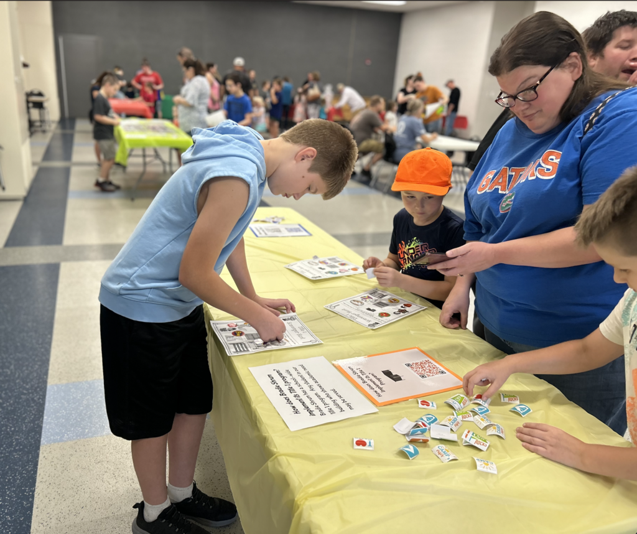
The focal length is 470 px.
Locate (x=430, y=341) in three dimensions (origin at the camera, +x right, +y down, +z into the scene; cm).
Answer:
(33, 22, 140)

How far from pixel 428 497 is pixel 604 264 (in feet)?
2.35

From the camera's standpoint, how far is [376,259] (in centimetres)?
186

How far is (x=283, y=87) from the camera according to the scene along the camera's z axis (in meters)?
10.8

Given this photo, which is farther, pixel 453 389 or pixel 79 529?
pixel 79 529

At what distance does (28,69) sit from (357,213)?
990 cm

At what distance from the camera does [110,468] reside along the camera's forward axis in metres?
1.73

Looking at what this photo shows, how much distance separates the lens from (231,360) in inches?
48.3

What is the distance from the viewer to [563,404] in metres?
1.12

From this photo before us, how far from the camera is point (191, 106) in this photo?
20.3 feet

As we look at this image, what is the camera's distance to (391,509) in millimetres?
785

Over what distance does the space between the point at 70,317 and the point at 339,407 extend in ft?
7.58

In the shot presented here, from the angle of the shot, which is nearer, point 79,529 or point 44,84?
point 79,529

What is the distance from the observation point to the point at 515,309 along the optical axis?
1259mm

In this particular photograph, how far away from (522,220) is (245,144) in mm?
689

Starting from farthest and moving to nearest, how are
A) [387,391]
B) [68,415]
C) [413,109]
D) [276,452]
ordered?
[413,109] → [68,415] → [387,391] → [276,452]

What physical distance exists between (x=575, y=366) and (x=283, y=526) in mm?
750

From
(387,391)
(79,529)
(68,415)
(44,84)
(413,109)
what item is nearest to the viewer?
(387,391)

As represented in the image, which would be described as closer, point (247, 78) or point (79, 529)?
point (79, 529)

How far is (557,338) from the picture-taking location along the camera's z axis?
48.2 inches

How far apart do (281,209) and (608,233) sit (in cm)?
213

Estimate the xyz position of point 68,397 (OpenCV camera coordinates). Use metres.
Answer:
(-1.11, 0.58, 2.10)

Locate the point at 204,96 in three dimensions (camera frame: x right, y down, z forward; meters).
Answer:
(-1.45, -2.17, 6.04)
